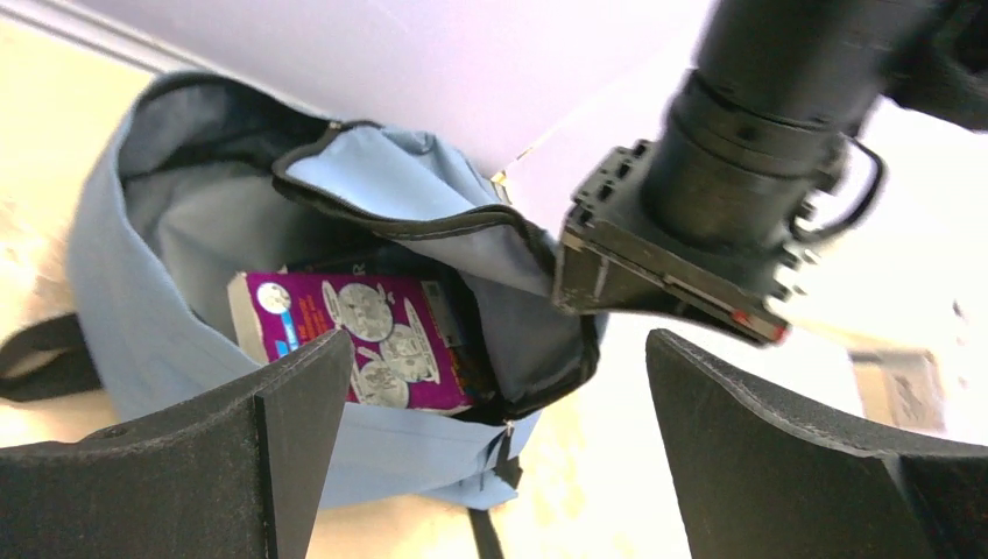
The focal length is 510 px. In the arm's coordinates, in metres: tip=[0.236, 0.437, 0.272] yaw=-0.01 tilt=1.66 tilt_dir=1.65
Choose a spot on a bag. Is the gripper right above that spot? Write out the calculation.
Bag: at (238, 185)
Spot straight below the gripper: (169, 553)
Offset right in the image ≈ -0.074 m, ignoring height (the point only appears right of the landing spot because of the viewpoint)
Offset up in the image ≈ 0.238 m
Image right, in the arm's axes = (cos(yaw), sin(yaw)) = (cos(-0.01), sin(-0.01)) = (1.000, -0.010)
Image up, in the arm's axes = (-sin(yaw), cos(yaw)) = (0.010, 1.000)
Move = offset right * image right + offset up * image up = -0.074 * (1.000, -0.010) + 0.238 * (0.010, 1.000) = (-0.072, 0.239) m
New position = tip + move = (0.236, 0.437) + (-0.072, 0.239) = (0.164, 0.676) m
Length of the move = sqrt((-0.072)^2 + 0.239^2) = 0.250 m
Lined up (within 0.02 m)? 0.250 >= 0.02, so no
